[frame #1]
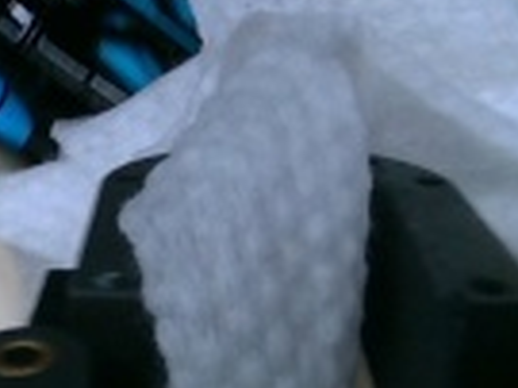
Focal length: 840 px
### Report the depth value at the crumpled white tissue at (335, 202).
approximately 8.2 centimetres

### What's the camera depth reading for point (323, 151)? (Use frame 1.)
approximately 8.2 centimetres

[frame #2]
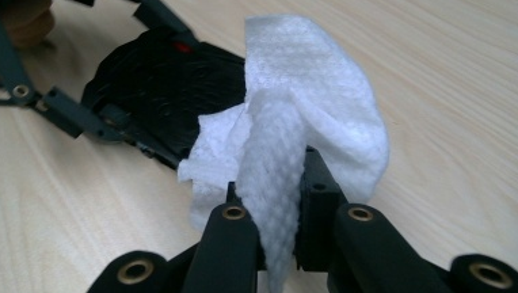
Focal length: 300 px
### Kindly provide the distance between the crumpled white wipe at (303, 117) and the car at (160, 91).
approximately 8.5 centimetres

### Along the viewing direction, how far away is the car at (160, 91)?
approximately 14.6 centimetres

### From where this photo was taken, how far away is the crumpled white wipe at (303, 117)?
approximately 9.2 centimetres

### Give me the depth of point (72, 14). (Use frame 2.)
approximately 23.5 centimetres

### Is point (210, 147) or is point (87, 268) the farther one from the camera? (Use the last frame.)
point (87, 268)

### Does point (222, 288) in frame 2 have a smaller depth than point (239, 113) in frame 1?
yes

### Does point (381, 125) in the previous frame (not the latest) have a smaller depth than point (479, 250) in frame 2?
yes

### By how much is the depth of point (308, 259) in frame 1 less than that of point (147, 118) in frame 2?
5.9 centimetres

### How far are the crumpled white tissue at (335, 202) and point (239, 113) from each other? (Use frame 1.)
approximately 1.3 centimetres

